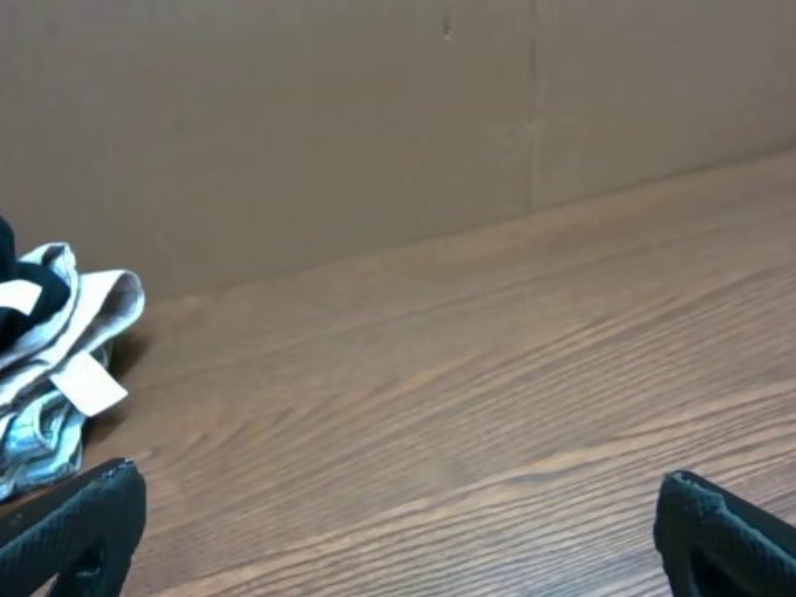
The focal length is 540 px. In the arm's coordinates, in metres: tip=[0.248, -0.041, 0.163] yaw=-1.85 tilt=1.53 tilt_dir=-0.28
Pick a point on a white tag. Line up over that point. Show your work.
White tag: at (83, 382)
Spot straight below the gripper: below the image
Offset right in the image ≈ -0.255 m
Offset up in the image ≈ 0.251 m
Image right, in the arm's axes = (cos(yaw), sin(yaw)) = (cos(-1.85), sin(-1.85)) = (-0.276, -0.961)
Image up, in the arm's axes = (-sin(yaw), cos(yaw)) = (0.961, -0.276)
Move = offset right * image right + offset up * image up = -0.255 * (-0.276, -0.961) + 0.251 * (0.961, -0.276) = (0.312, 0.176) m
New position = tip + move = (0.248, -0.041) + (0.312, 0.176) = (0.560, 0.135) m
Distance to move = sqrt(0.312^2 + 0.176^2) = 0.358 m
Lined up already (within 0.02 m)? 0.358 >= 0.02, so no
